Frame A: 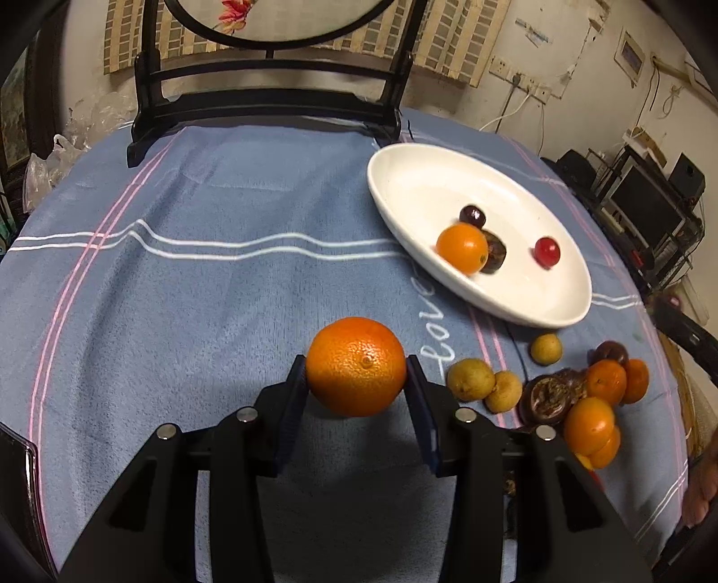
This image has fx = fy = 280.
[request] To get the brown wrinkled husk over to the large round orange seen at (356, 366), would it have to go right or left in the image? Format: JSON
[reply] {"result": "left"}
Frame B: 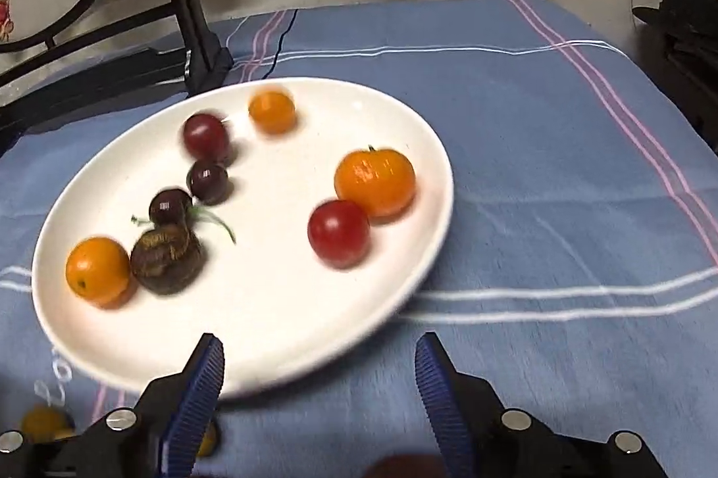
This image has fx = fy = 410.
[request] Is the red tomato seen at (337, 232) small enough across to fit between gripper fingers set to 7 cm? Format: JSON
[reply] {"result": true}
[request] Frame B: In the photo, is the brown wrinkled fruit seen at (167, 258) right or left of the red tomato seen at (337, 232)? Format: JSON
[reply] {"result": "left"}
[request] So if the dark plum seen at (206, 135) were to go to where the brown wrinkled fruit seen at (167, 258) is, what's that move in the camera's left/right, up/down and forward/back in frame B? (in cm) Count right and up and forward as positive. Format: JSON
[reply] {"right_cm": -0.3, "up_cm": -7.8, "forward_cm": -5.6}
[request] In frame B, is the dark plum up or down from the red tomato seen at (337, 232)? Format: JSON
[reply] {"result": "up"}
